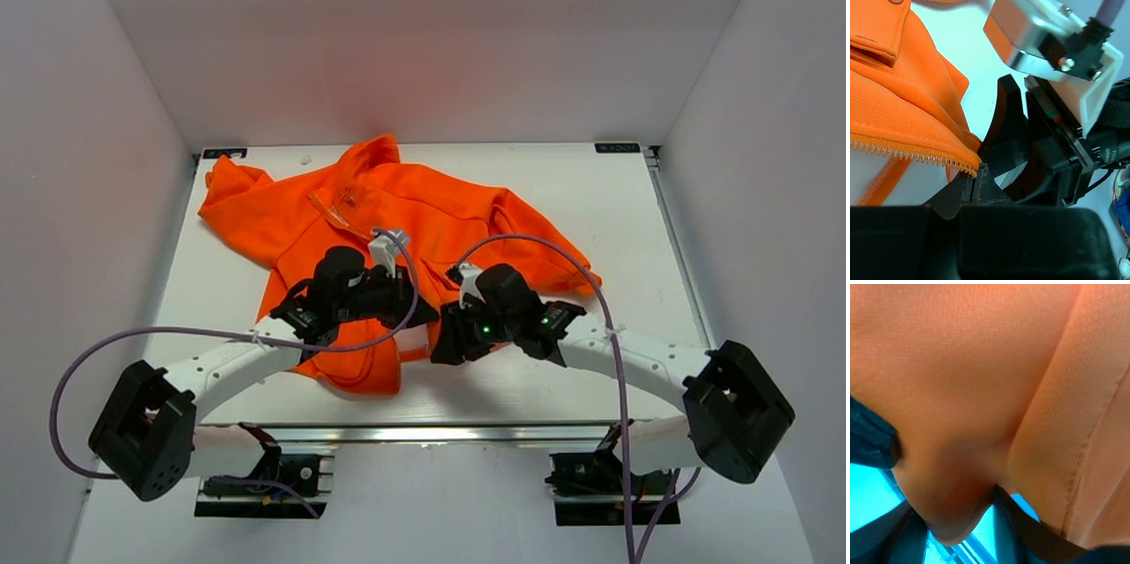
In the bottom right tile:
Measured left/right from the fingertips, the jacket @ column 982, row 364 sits 8 mm right.
